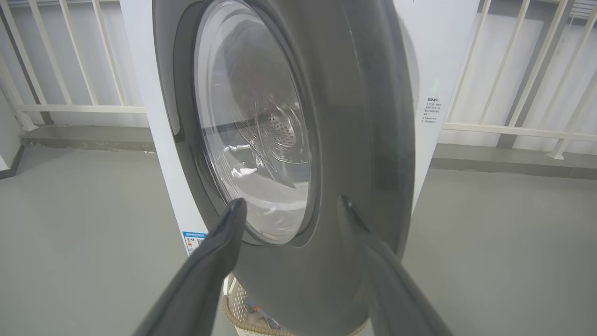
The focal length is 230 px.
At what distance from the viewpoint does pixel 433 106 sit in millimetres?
418

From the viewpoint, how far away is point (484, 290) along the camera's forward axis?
0.60m

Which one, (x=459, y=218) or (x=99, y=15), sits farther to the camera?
(x=99, y=15)

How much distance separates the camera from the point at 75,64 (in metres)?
1.15

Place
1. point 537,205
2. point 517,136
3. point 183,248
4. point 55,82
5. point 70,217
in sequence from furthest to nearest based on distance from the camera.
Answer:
point 517,136 → point 55,82 → point 537,205 → point 70,217 → point 183,248

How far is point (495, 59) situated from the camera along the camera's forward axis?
1135 mm

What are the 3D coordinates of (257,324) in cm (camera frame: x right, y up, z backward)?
(-8.5, -33.3, -47.5)

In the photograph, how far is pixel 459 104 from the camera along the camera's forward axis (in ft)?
4.07

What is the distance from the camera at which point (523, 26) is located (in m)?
1.07

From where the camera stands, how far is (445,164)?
1245 mm

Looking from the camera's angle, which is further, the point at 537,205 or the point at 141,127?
the point at 141,127

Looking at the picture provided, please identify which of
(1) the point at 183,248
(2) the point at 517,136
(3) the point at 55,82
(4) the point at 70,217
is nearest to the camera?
(1) the point at 183,248

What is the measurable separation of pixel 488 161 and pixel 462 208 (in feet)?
1.57

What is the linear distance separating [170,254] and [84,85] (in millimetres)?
1147

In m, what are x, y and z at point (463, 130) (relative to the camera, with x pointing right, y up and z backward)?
(0.994, 0.199, -1.384)

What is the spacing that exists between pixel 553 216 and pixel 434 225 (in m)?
0.54

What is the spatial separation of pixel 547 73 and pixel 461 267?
1246 mm

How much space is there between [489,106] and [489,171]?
351 millimetres

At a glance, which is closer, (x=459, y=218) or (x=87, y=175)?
(x=459, y=218)

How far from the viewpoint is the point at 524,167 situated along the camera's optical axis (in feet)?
3.94

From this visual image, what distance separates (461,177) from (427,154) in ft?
3.02

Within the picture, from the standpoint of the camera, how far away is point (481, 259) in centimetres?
69.9

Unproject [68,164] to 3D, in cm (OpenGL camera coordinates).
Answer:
(-118.9, -0.2, -115.3)
